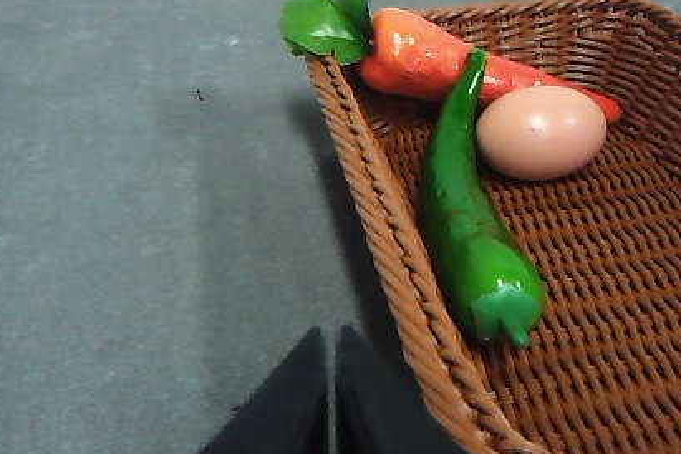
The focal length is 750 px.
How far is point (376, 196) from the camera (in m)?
0.267
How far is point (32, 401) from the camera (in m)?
0.277
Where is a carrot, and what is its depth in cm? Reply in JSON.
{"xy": [416, 58], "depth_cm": 36.8}
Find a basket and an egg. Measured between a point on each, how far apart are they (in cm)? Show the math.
Basket: pixel (675, 401), depth ≈ 25.3 cm
Egg: pixel (542, 131), depth ≈ 33.8 cm
Gap in the image plane ≈ 9.7 cm
Depth gap = 33.8 − 25.3 = 8.5 cm
Distance = √(gap in the image plane² + depth gap²) = √(9.7² + 8.5²) = 12.9 cm
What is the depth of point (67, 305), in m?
0.321
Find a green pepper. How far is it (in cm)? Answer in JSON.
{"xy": [491, 285], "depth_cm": 25.4}
